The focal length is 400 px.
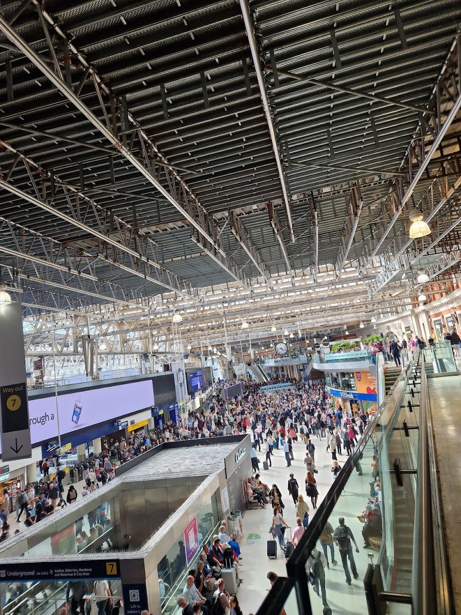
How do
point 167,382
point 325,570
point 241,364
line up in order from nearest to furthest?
1. point 325,570
2. point 167,382
3. point 241,364

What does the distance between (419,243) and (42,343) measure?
28078mm

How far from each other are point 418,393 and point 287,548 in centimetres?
509

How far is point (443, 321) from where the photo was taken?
36.3m

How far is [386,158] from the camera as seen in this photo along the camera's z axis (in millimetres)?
11500

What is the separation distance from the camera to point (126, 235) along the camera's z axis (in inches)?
532

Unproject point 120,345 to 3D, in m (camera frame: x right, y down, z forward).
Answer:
(-9.11, 3.13, 33.31)

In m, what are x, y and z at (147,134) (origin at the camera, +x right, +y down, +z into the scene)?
(-1.75, -3.66, 8.52)

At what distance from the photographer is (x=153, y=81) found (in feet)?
23.1

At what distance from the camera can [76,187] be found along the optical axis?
9.84 meters

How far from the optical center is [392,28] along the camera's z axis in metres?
6.46

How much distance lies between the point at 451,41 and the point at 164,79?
515 cm

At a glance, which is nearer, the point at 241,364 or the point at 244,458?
the point at 244,458

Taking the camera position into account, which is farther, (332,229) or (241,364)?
(241,364)

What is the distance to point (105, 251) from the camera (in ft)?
46.4

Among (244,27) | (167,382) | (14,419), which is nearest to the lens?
(244,27)

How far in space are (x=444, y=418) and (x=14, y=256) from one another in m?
13.7

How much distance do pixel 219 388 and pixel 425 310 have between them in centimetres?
2553

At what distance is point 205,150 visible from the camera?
31.3 feet

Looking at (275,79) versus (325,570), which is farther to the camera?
(275,79)

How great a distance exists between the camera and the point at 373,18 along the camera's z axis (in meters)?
6.24

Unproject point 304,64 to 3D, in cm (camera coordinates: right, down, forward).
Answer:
(131, -429, 710)

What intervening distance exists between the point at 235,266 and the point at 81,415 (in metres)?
10.4
